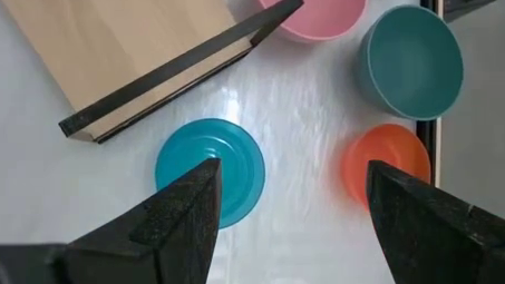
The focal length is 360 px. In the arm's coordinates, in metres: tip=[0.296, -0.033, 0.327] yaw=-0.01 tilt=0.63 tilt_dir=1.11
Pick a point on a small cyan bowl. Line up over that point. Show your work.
Small cyan bowl: pixel (238, 167)
Where the gripper would land: (183, 182)
Offset right in the image: about 0.064 m
Offset up in the image: about 0.019 m
Image right, in the arm's axes = (cos(yaw), sin(yaw)) = (cos(-0.01), sin(-0.01)) = (1.000, -0.010)
Image up, in the arm's axes = (-sin(yaw), cos(yaw)) = (0.010, 1.000)
Move = offset right * image right + offset up * image up = 0.064 * (1.000, -0.010) + 0.019 * (0.010, 1.000) = (0.064, 0.018) m
Target = tip + move = (0.296, -0.033) + (0.064, 0.018) = (0.360, -0.015) m
Distance to move = sqrt(0.064^2 + 0.018^2) = 0.066 m
Already lined up (within 0.02 m)? 0.066 >= 0.02, so no
